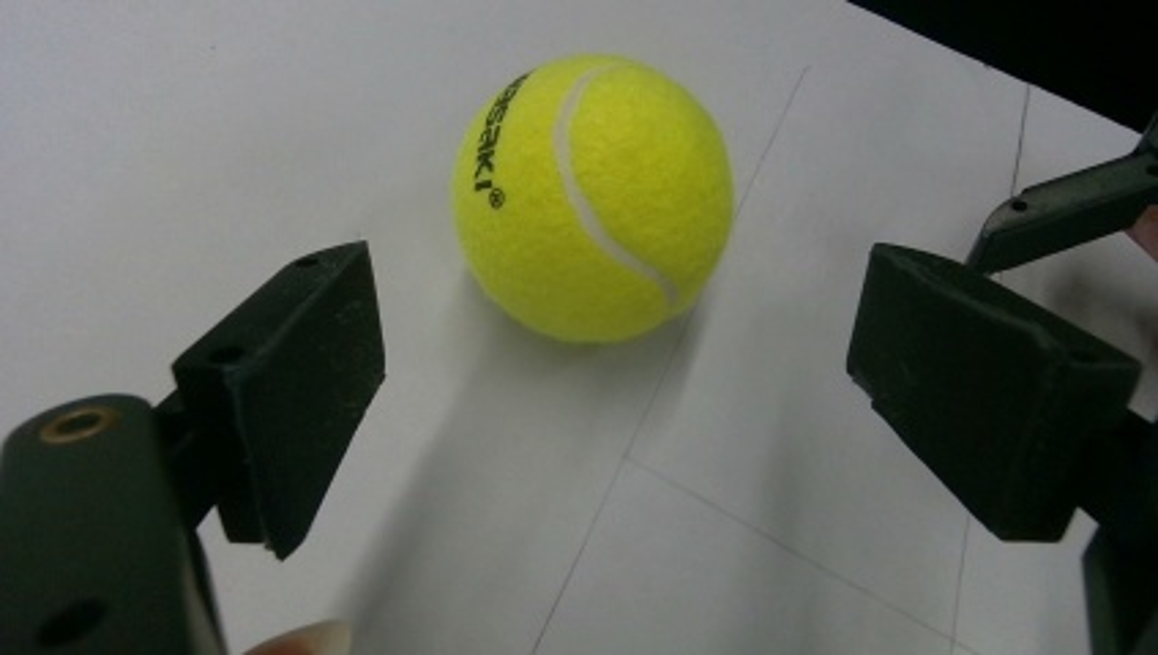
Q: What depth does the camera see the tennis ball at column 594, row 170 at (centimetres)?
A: Around 11.3 cm.
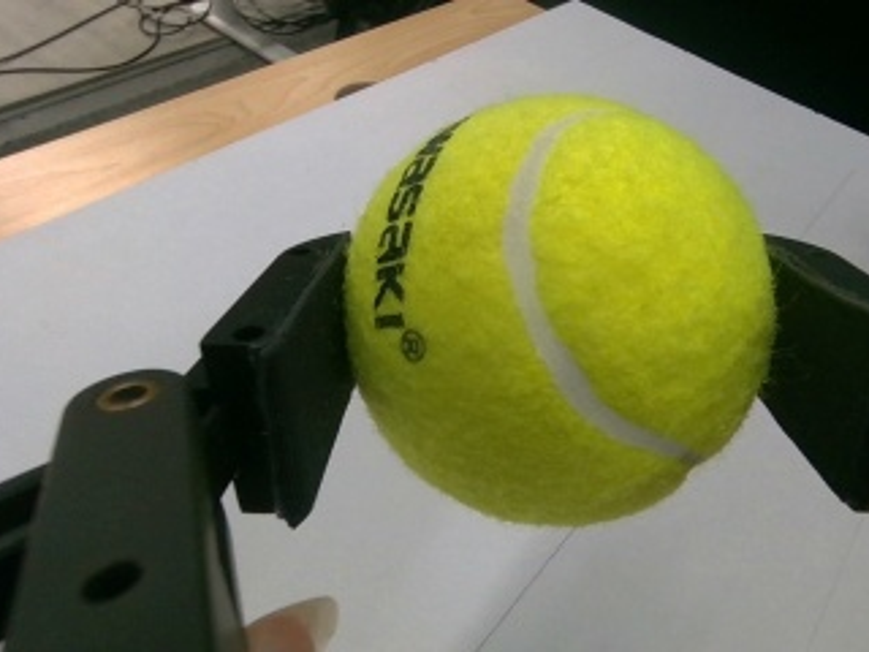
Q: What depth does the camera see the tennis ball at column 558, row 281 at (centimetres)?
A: Around 7.4 cm.
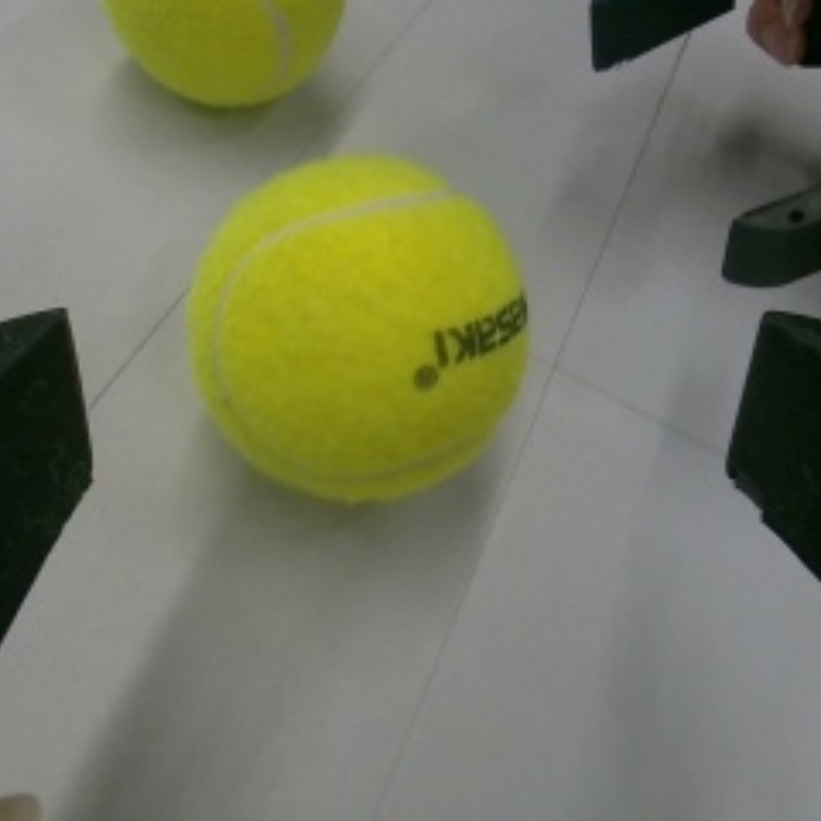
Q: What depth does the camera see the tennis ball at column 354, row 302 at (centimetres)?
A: Around 11.7 cm.
